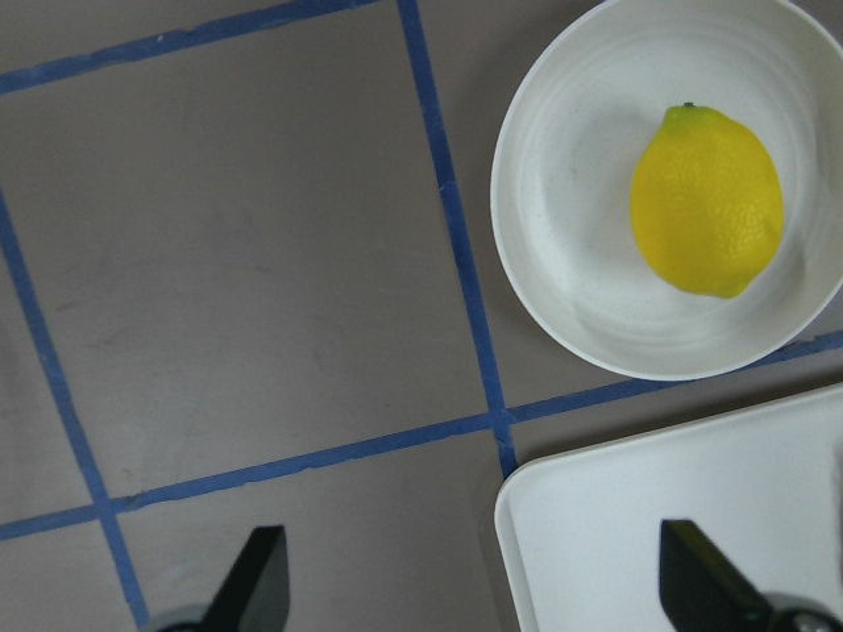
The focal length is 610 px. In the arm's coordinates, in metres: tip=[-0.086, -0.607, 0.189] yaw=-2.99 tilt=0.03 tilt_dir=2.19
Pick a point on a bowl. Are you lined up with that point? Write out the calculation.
Bowl: pixel (756, 59)
Going straight down, the gripper lands at: (442, 379)
Gap right in the picture ≈ 0.163 m
Gap up in the picture ≈ 0.167 m
Picture right, in the arm's axes = (cos(yaw), sin(yaw)) = (cos(-2.99), sin(-2.99)) = (-0.989, -0.151)
Picture up, in the arm's axes = (-sin(yaw), cos(yaw)) = (0.151, -0.989)
Move = gap right × picture right + gap up × picture up = 0.163 × (-0.989, -0.151) + 0.167 × (0.151, -0.989) = (-0.136, -0.190) m
New position = tip + move = (-0.086, -0.607) + (-0.136, -0.190) = (-0.222, -0.797) m
Distance to move = √((-0.136)² + (-0.190)²) = 0.234 m
Lined up (within 0.02 m)? 0.234 ≥ 0.02, so no
